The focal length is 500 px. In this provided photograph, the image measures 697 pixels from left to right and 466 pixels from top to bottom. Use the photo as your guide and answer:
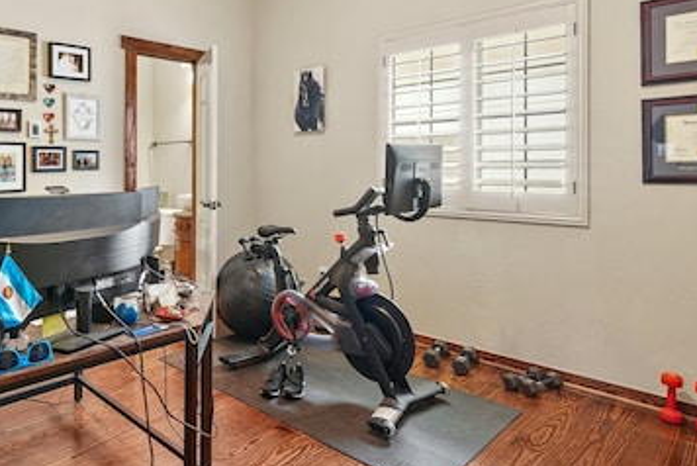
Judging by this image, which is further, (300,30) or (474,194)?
(300,30)

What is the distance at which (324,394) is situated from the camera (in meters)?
2.82

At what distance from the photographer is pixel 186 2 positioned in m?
3.75

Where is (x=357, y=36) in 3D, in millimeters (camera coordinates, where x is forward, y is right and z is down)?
(3793, 45, -1531)

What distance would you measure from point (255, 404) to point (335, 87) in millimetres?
2467

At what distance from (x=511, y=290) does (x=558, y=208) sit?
22.5 inches

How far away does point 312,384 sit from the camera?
293 cm

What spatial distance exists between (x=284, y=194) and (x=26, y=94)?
2233mm

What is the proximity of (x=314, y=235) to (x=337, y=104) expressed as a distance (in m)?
1.10

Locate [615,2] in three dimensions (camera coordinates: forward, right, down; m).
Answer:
(2.88, 1.38, -1.25)

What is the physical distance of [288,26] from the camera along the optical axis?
4.18 meters

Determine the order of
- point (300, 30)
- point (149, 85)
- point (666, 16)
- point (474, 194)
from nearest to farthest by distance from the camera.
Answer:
point (666, 16)
point (474, 194)
point (300, 30)
point (149, 85)

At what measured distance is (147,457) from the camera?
6.82ft

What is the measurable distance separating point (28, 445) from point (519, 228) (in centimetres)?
285

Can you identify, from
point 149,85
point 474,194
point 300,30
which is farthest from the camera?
point 149,85

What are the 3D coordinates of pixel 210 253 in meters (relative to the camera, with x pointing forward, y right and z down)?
(3.81, -1.10, 0.15)

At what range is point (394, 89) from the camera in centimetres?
365

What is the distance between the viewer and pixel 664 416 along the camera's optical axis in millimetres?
2867

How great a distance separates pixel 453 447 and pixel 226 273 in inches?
69.0

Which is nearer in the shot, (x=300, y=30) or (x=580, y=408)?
(x=580, y=408)

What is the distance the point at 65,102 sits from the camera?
3.00 m

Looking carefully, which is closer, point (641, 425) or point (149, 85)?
point (641, 425)

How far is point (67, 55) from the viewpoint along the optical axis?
2.96 meters
